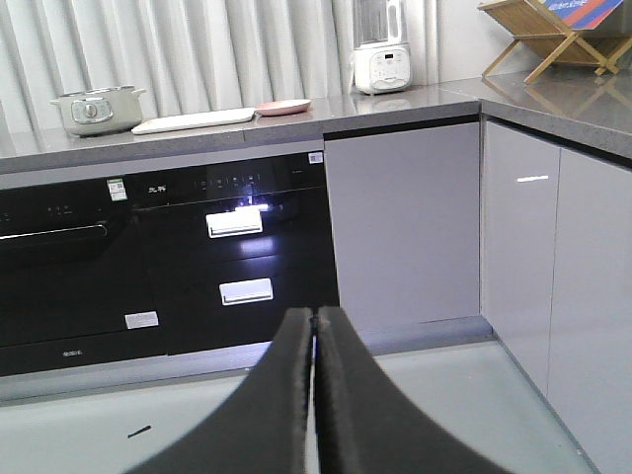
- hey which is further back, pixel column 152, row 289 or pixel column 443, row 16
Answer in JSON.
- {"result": "pixel column 443, row 16"}
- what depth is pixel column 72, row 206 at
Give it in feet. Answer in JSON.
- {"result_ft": 5}
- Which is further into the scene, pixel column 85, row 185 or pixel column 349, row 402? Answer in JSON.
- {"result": "pixel column 85, row 185"}
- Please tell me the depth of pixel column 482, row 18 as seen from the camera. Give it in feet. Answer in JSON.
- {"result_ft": 6}
